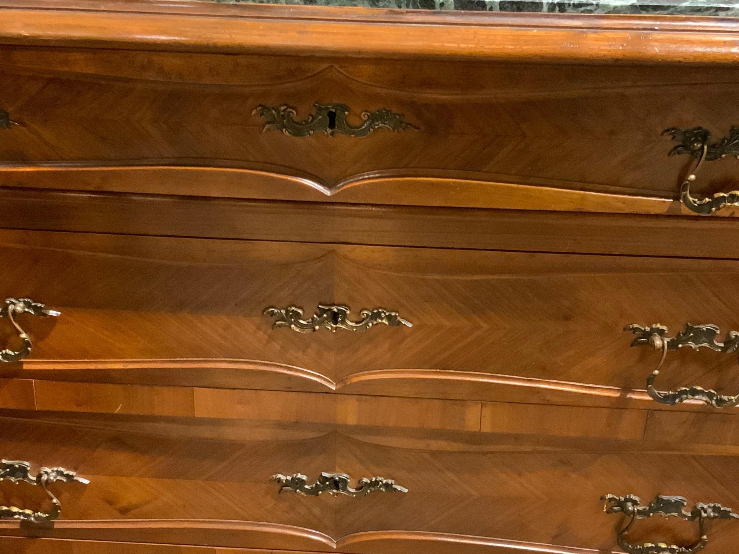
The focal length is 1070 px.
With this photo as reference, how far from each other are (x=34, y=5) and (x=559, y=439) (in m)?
0.67

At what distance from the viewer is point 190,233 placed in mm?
1087

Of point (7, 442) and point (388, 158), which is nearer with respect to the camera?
point (388, 158)

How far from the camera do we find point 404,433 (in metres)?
1.17

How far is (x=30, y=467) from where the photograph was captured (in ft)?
4.07

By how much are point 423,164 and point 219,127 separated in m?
0.19

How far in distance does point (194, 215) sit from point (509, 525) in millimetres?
497

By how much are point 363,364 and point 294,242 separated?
0.15 metres

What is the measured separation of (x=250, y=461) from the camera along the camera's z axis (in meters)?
1.21

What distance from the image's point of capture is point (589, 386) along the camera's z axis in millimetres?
1118

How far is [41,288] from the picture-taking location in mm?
1137

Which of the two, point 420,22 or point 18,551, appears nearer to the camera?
point 420,22

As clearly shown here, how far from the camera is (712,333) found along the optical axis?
1070 mm

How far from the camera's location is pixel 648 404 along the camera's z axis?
1115 millimetres

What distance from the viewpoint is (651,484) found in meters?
1.17

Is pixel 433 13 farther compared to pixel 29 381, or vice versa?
pixel 29 381

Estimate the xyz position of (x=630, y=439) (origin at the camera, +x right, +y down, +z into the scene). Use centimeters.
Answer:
(28, 18, 114)

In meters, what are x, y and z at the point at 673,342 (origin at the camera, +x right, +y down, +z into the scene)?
(0.31, 0.07, 1.08)

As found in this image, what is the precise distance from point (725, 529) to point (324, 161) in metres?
0.61

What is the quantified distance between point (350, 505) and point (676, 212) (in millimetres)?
495

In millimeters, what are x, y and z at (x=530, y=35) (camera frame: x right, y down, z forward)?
(139, -206, 945)
